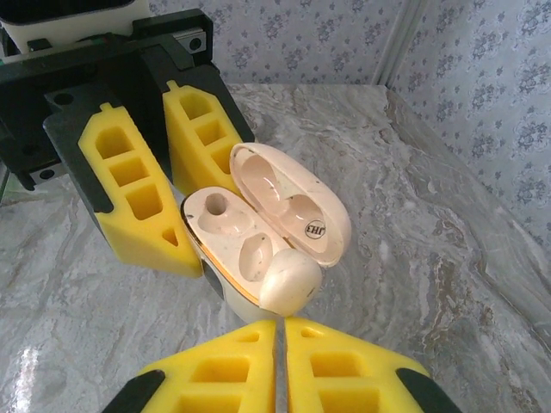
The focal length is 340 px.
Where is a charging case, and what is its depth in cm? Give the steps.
Location: (267, 241)
Opposite edges: (219, 280), (314, 176)
Span in the image = √((314 - 219)² + (280 - 176)²) = 141 px
Physical span ≈ 4.2 cm
Depth = focal length · physical span / span in the image = 340 · 4.2 / 141 = 10.1 cm
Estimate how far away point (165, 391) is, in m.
0.058
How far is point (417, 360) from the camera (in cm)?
34.6
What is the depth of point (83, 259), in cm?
36.3
